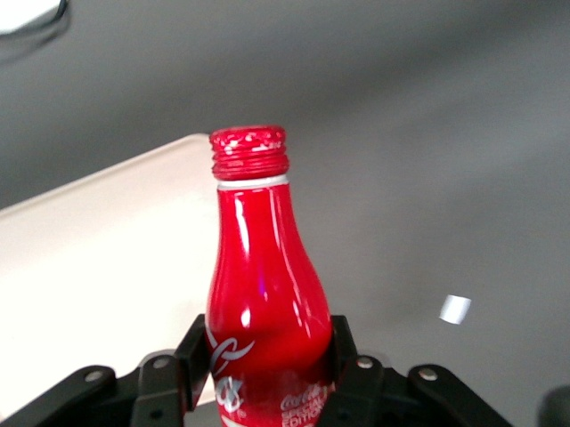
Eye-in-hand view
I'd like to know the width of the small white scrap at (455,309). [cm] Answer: Roughly 2.5 centimetres.
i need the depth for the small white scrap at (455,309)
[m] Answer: Approximately 0.345 metres.
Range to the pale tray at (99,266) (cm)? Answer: The depth is 35.4 centimetres.
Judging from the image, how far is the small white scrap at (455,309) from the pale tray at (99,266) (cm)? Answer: 36.8 centimetres or so.
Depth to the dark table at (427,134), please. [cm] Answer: 32.2 centimetres or so.
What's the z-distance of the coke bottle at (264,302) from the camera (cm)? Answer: Depth: 11.2 centimetres.
